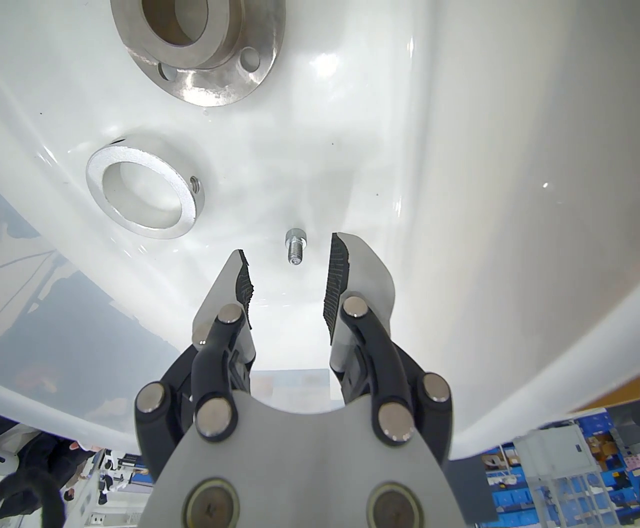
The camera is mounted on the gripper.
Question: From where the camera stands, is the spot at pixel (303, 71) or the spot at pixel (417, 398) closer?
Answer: the spot at pixel (417, 398)

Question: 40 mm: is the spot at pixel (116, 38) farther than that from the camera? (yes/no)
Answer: yes

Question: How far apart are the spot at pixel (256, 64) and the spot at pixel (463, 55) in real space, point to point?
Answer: 74 mm

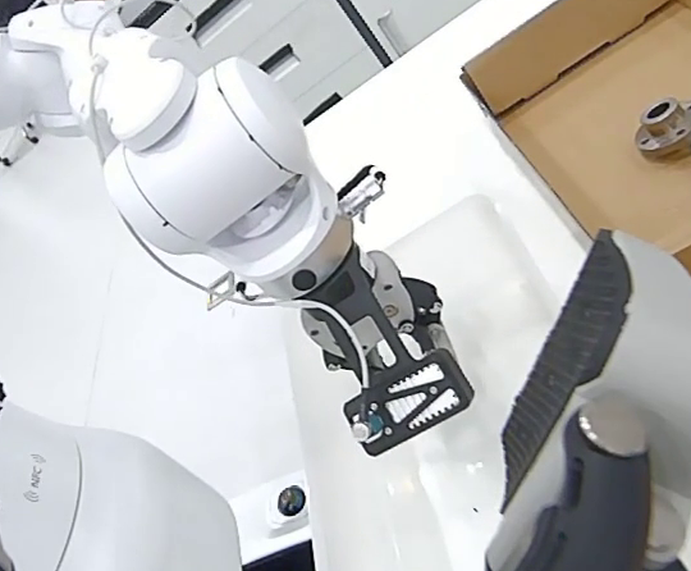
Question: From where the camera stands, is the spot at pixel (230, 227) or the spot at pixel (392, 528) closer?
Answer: the spot at pixel (230, 227)

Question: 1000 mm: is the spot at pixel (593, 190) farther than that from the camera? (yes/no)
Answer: no

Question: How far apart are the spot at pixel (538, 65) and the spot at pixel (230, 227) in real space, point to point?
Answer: 420 mm

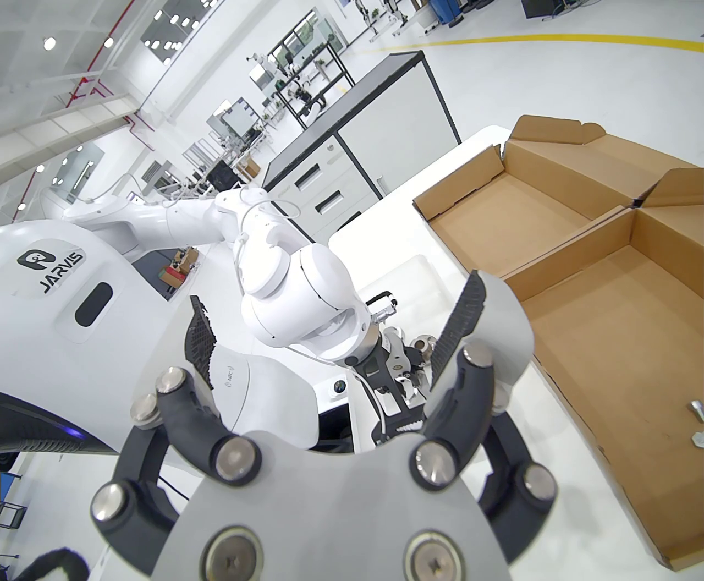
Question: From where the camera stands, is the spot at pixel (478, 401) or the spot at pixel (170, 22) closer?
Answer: the spot at pixel (478, 401)

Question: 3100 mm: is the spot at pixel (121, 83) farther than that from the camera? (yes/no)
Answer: yes

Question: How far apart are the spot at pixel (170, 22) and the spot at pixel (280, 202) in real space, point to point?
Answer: 6426 mm

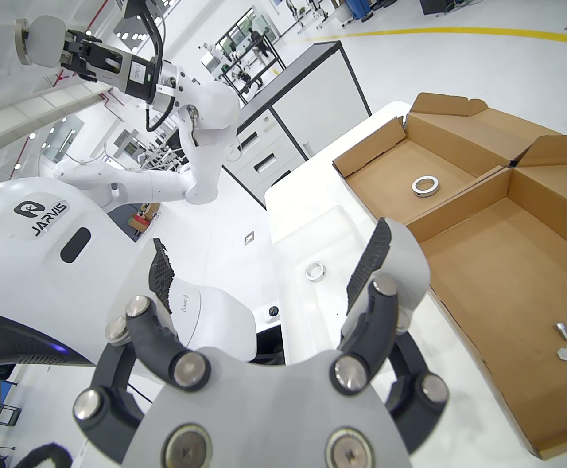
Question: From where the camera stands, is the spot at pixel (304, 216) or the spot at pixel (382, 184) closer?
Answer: the spot at pixel (382, 184)

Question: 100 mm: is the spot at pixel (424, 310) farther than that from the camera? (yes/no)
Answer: yes

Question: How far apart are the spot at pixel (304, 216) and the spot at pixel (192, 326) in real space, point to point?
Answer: 430 mm

